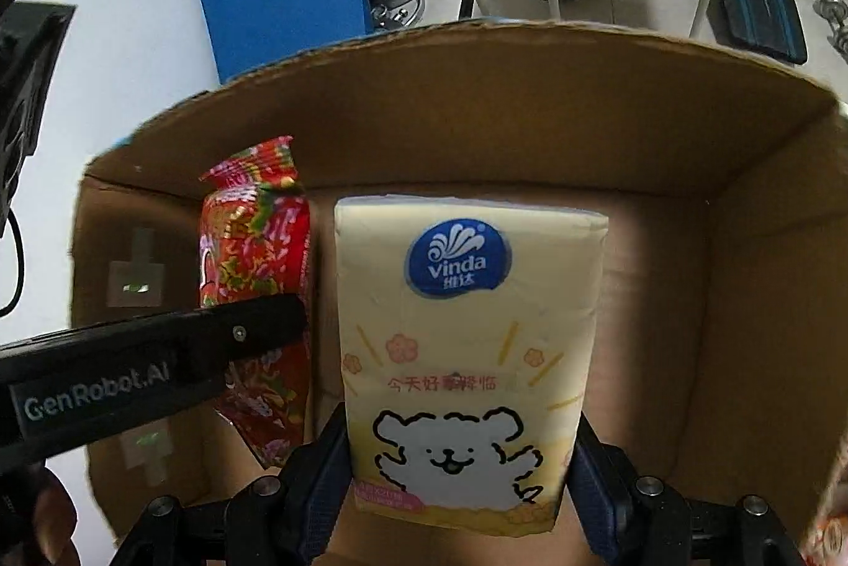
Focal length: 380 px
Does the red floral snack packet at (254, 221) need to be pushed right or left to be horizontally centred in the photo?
Right.

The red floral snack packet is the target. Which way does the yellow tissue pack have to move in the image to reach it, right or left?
Left.

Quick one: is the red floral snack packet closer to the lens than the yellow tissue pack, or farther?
Farther.

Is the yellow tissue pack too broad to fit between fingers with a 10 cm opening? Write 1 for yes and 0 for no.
0

